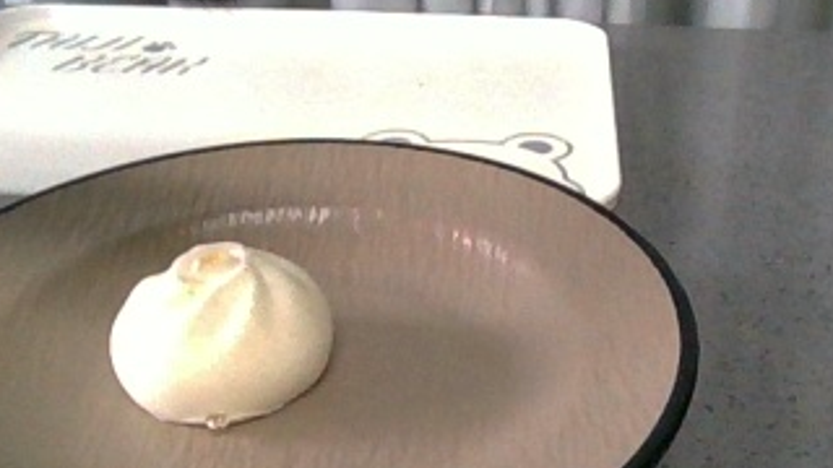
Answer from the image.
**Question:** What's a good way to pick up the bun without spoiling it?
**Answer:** Grip it gently around its sides, since squeezing hard could squash its soft-looking shape.

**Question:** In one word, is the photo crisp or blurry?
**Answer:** Blurry

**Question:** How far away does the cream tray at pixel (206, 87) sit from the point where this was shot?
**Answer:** approx. 57.3 cm

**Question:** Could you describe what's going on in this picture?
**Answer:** A pale, pleated bun sits toward the left of a shallow, brownish dish with a dark rim. Behind the dish is a white rectangular board or tray with grey lettering and a simple bear outline. Everything rests on a grey speckled surface.

